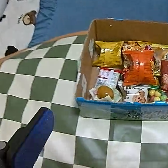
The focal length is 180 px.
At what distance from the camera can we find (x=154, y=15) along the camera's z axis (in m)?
1.074

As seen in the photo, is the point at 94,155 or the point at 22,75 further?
the point at 22,75

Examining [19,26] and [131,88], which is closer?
[131,88]

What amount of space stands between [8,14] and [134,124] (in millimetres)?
1269

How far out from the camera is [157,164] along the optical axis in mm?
366

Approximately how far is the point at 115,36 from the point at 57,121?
296mm

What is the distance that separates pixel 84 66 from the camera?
0.431 m

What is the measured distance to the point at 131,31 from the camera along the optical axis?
18.89 inches

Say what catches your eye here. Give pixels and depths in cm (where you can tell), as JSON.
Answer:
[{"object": "bear-print bolster", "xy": [12, 27], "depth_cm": 118.2}, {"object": "clear-wrapped brown bun", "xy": [105, 91]}, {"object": "gold foil bag", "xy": [108, 53], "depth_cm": 47.8}, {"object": "orange crinkled bag", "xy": [140, 65], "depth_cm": 40.7}]

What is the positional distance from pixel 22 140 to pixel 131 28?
0.462 metres

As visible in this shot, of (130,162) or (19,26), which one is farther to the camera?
(19,26)

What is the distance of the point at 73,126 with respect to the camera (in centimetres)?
43.6

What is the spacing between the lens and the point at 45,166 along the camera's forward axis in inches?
15.99

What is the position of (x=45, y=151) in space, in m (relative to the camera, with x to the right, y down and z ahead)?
(-0.103, 0.173, 0.419)

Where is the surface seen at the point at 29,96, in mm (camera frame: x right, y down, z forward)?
(-158, 40, 495)

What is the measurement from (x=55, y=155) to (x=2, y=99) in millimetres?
234

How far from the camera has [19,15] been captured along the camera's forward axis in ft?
4.055

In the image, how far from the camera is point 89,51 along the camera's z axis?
0.471 m
